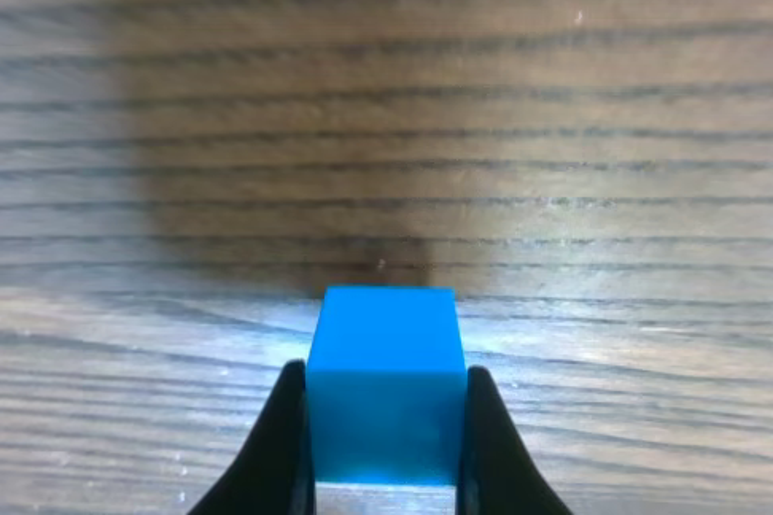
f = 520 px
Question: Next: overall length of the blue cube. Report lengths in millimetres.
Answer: 35 mm

